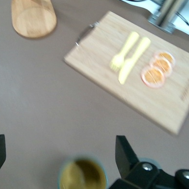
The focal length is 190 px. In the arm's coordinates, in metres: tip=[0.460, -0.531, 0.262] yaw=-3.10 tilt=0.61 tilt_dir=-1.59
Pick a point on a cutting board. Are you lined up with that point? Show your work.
Cutting board: pixel (167, 102)
Spot straight below the gripper: (64, 167)
Offset right in the picture ≈ 0.254 m
Offset up in the picture ≈ 0.139 m
Picture right, in the arm's axes = (cos(yaw), sin(yaw)) = (cos(-3.10), sin(-3.10)) = (-0.999, -0.042)
Picture up, in the arm's axes = (-sin(yaw), cos(yaw)) = (0.042, -0.999)
Move = offset right · picture right + offset up · picture up = 0.254 · (-0.999, -0.042) + 0.139 · (0.042, -0.999) = (-0.248, -0.150) m
Goal = tip + move = (0.460, -0.531) + (-0.248, -0.150) = (0.212, -0.681) m
Distance to move = √((-0.248)² + (-0.150)²) = 0.290 m
Lined up (within 0.02 m)? 0.290 ≥ 0.02, so no
